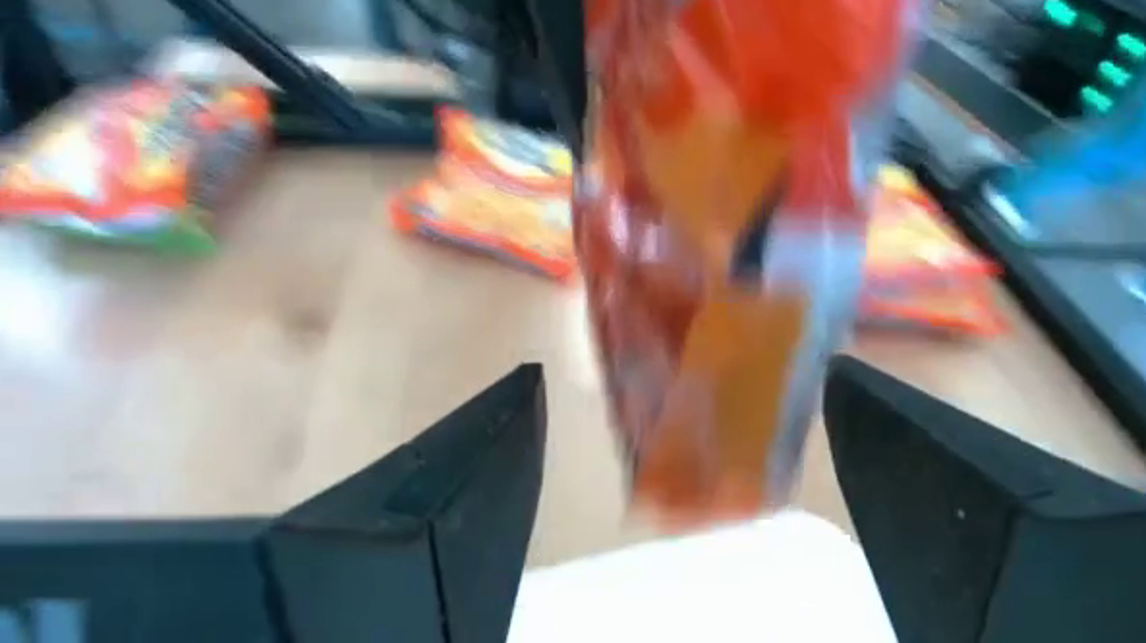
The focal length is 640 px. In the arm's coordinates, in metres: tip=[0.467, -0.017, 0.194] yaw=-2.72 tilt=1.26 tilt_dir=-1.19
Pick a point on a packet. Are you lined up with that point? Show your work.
Packet: pixel (744, 199)
Spot straight below the gripper: (680, 401)
Offset right in the picture ~ 0.003 m
Offset up in the picture ~ 0.001 m
Picture right, in the arm's axes = (cos(yaw), sin(yaw)) = (cos(-2.72), sin(-2.72)) = (-0.912, -0.409)
Picture up, in the arm's axes = (-sin(yaw), cos(yaw)) = (0.409, -0.912)
Move = offset right * picture right + offset up * picture up = 0.003 * (-0.912, -0.409) + 0.001 * (0.409, -0.912) = (-0.002, -0.002) m
Target = tip + move = (0.467, -0.017) + (-0.002, -0.002) = (0.465, -0.019) m
Length of the move = sqrt((-0.002)**2 + (-0.002)**2) = 0.003 m
Lined up (within 0.02 m)? 0.003 < 0.02, so yes
